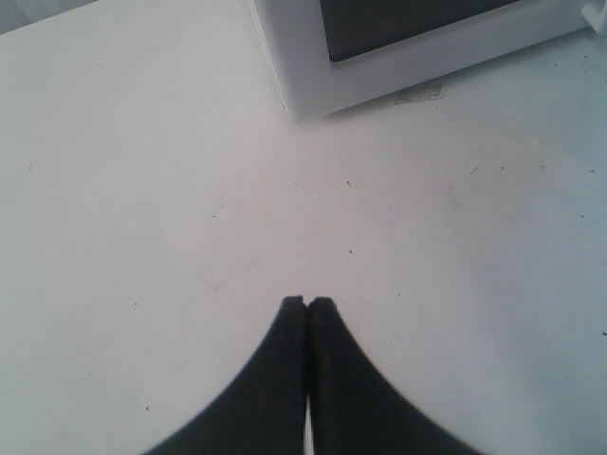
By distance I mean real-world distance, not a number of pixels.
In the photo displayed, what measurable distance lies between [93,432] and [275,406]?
1.307ft

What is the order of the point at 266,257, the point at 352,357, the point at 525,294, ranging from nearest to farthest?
the point at 352,357
the point at 525,294
the point at 266,257

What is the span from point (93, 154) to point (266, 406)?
0.558m

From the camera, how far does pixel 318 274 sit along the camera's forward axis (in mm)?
432

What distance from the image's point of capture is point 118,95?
1.995 feet

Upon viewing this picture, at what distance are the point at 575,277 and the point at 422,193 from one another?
0.146m

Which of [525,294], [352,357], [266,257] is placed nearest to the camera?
[352,357]

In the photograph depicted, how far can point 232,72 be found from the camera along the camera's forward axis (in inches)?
23.34

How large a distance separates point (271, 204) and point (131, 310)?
0.170 meters

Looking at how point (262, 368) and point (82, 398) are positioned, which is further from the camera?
point (82, 398)

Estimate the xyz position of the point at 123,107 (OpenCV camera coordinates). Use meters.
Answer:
(-0.225, -0.125, 0.595)

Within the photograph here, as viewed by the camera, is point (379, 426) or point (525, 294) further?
point (525, 294)

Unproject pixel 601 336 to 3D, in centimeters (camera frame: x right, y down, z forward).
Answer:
(23.0, 10.0, 36.2)

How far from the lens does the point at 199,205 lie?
49.8cm

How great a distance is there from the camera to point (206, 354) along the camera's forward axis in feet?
1.353

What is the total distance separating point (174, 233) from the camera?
19.08 inches

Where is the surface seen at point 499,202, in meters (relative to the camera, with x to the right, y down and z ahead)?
(0.184, -0.004, 0.437)

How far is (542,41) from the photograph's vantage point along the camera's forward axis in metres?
0.512

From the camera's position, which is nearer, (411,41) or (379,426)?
(379,426)

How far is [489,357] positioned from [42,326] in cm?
40.6

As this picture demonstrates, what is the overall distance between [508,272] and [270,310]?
0.209m

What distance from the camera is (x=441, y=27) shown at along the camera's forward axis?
18.21 inches

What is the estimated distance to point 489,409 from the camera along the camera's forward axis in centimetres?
34.9
